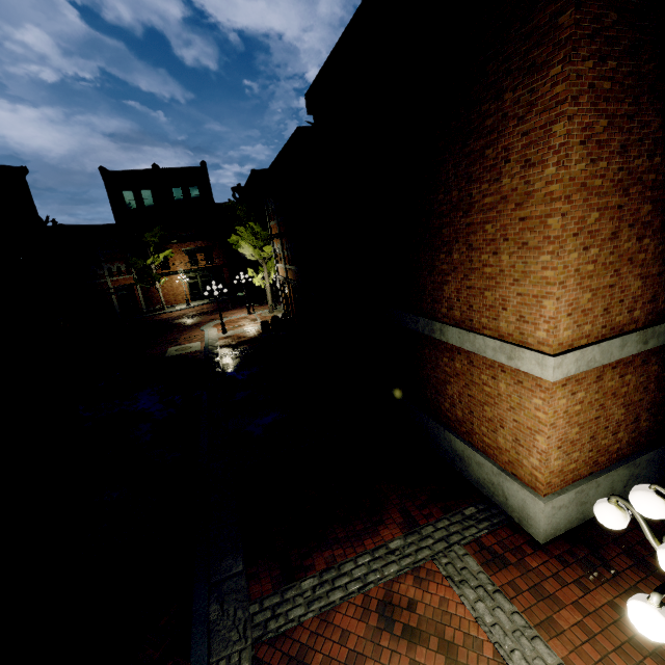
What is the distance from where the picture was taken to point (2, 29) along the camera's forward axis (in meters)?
77.5

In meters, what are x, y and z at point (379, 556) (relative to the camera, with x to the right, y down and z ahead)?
(0.85, 4.04, 6.00)

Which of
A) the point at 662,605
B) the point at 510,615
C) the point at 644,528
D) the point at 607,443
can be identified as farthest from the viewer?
the point at 607,443

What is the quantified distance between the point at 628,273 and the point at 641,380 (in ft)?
7.11

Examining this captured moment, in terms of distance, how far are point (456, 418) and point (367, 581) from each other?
3.77 m

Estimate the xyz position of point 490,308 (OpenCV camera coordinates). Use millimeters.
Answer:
(2852, -439, 5984)

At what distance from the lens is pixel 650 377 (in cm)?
608

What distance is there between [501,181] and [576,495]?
18.3 feet

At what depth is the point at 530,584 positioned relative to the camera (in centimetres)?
527

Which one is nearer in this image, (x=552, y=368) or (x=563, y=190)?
(x=563, y=190)

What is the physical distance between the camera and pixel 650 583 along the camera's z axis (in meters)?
5.07

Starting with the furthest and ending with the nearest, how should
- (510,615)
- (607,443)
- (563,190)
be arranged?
(607,443), (510,615), (563,190)

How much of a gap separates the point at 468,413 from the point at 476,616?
136 inches

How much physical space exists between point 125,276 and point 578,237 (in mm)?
41577

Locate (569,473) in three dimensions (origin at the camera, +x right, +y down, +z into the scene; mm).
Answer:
(4192, 2486, 5871)

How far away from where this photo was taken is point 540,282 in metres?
4.96

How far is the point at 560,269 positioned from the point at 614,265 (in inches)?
45.0

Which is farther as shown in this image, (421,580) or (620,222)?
(421,580)

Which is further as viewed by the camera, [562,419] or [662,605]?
[562,419]

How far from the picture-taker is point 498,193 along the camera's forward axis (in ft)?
17.5

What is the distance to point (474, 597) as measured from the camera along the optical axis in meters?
5.15

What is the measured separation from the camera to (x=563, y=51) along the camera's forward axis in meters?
4.05

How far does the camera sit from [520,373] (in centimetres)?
568
